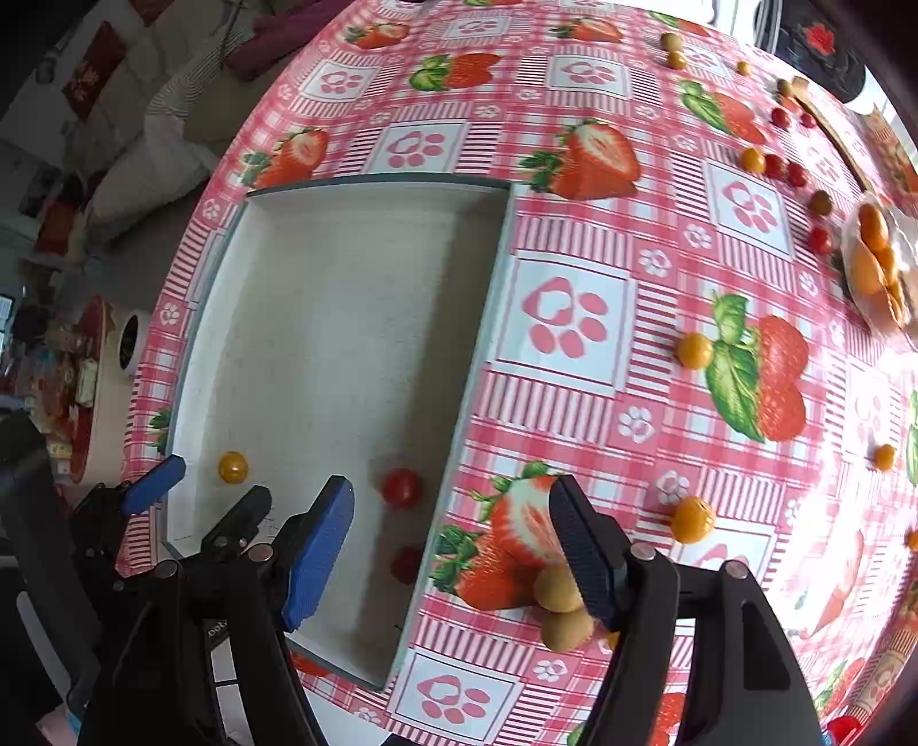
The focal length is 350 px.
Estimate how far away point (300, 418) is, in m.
0.205
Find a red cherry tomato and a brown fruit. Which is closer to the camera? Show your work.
Red cherry tomato: at (400, 485), depth ≈ 17.6 cm
Brown fruit: at (568, 630), depth ≈ 13.5 cm
Compare the depths: 13.5 < 17.6
Answer: brown fruit
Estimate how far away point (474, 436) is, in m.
0.181
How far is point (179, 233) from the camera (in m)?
1.153
